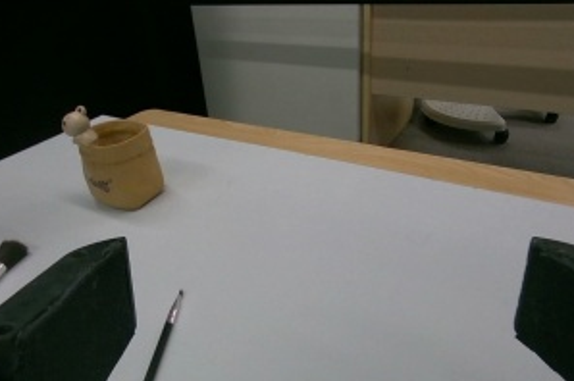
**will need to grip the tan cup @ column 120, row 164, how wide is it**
7.5 cm.

